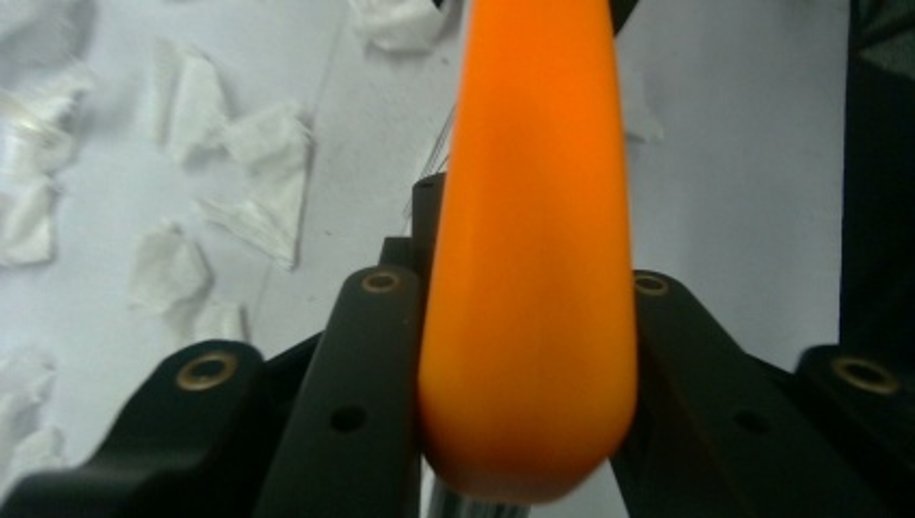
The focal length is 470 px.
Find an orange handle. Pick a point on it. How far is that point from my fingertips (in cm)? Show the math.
Where the fingertips would meet: at (478, 239), depth ≈ 10.8 cm
Orange handle: at (529, 339), depth ≈ 6.3 cm
Forward = object depth − fingertip depth = 6.3 − 10.8 = -4.5 cm
Right of the fingertips ≈ 0.5 cm
Down from the fingertips ≈ 1.6 cm
Distance = √(forward² + right² + down²) = √((-4.5)² + 0.5² + 1.6²) = 4.8 cm
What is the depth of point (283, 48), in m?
0.196
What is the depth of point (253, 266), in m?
0.175
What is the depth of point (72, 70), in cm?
19.9
